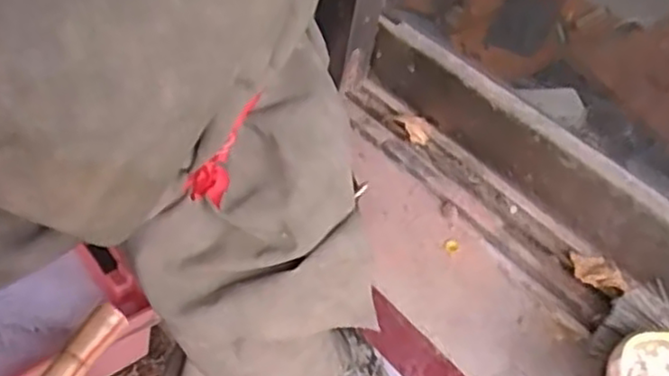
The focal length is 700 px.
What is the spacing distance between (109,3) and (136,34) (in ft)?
0.061

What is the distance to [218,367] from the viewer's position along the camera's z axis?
557 mm

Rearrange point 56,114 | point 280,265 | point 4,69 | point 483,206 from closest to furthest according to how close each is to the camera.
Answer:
point 4,69 → point 56,114 → point 280,265 → point 483,206

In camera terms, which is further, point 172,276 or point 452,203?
point 452,203

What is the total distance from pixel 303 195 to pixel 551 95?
58.0cm

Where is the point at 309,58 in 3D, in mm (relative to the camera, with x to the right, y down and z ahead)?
(-22, -103, 572)

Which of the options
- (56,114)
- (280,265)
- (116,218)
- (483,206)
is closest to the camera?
(56,114)

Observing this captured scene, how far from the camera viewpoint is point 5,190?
10.07 inches

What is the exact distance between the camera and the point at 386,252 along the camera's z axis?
1.986ft

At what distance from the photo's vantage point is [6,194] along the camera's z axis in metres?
0.258

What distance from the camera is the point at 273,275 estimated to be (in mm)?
520

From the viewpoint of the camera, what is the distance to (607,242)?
574mm

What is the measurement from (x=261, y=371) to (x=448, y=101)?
0.943 ft

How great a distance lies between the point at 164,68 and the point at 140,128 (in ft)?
0.096

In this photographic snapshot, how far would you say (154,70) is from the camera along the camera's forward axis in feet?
0.928

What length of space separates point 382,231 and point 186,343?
199 millimetres

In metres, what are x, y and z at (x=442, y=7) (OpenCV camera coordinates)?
(0.161, -0.278, 1.159)

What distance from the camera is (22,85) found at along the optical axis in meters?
0.224

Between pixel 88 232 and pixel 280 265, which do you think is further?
pixel 280 265

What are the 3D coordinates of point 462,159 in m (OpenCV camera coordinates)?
(0.109, -0.024, 0.643)

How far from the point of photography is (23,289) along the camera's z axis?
1.218m

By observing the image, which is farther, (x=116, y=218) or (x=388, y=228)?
(x=388, y=228)

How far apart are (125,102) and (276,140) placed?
23.4cm
